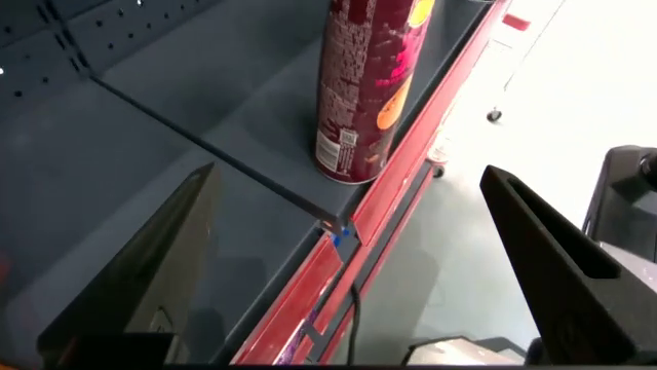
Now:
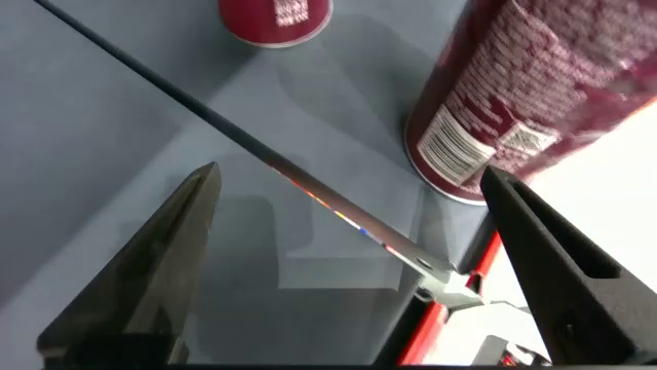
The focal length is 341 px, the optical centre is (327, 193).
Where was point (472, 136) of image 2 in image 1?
[330, 139]
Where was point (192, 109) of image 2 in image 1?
[192, 141]
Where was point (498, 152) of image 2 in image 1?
[341, 146]
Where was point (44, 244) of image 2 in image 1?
[108, 208]
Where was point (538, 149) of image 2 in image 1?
[354, 142]
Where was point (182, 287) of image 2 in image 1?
on the gripper
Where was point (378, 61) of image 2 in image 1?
[300, 115]
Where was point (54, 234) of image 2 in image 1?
[114, 203]
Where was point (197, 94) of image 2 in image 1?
[196, 133]
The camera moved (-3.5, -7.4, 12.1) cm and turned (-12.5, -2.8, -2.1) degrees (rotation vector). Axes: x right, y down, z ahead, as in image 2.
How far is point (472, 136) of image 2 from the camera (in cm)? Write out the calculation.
Match in image 1: (330, 139)
Lens distortion: small
With the camera's turn undone = (330, 139) rotated by (12.5, 2.8, 2.1) degrees = (351, 59)
Shift in x = 351 - 472 = -121 px
Pixels from centre = 351 - 327 = 24 px
Depth = (focal length · move right - pixels from centre · move ahead) / shift = (341 · (-3.5) - 24 · 12.1) / (-121) = (-1193.5 - 290.4) / (-121) = -1483.9 / (-121) = 12.3 cm
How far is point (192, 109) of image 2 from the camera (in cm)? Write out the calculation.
Match in image 1: (192, 141)
Lens distortion: small
With the camera's turn undone = (192, 141) rotated by (12.5, 2.8, 2.1) degrees = (207, 58)
Shift in y = 58 - 109 = -51 px
Pixels from centre = 58 - 193 = -135 px
Depth = (focal length · move down - pixels from centre · move ahead) / shift = (341 · (-7.4) - (-135) · 12.1) / (-51) = (-2523.4 - (-1633.5)) / (-51) = -889.9 / (-51) = 17.4 cm
